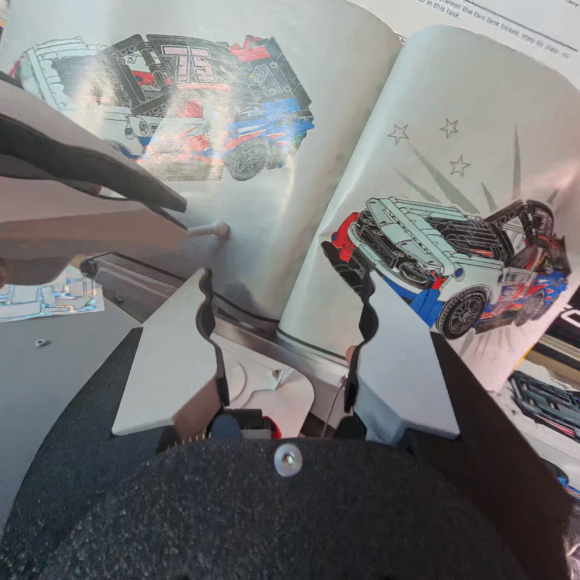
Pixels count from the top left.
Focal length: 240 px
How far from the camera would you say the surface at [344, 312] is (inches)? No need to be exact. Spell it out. six inches
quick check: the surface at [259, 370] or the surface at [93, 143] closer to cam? the surface at [93, 143]
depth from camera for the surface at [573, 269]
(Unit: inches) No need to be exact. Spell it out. six inches
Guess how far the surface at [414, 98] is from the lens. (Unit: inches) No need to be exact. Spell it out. five inches
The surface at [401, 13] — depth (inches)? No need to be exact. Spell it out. six inches
